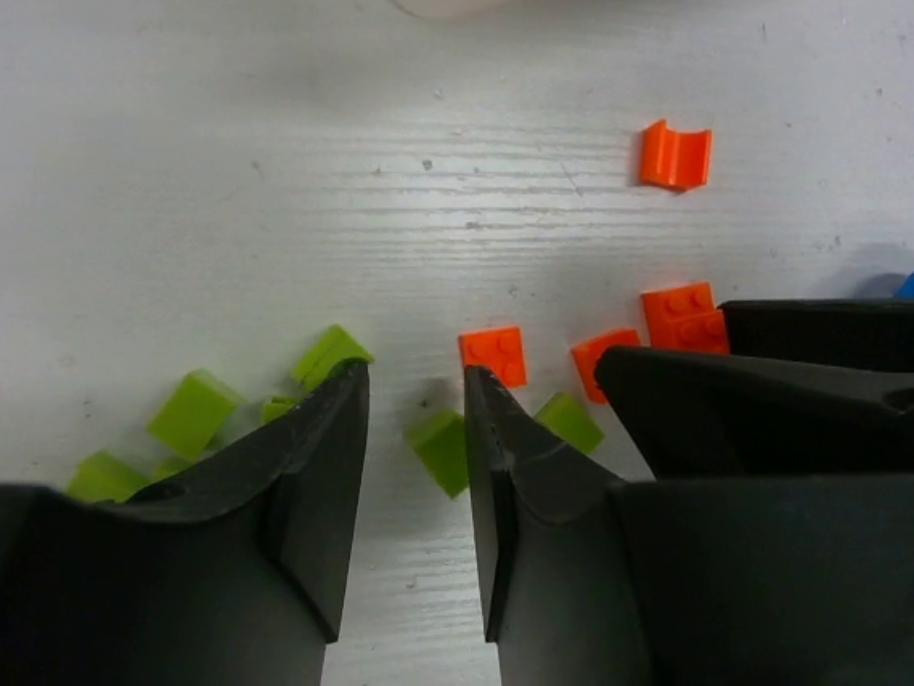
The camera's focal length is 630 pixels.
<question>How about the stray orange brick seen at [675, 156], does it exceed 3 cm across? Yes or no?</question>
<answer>no</answer>
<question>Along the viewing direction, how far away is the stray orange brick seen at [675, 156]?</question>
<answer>approx. 17.7 cm</answer>
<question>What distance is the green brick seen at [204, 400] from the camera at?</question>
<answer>approx. 13.9 cm</answer>
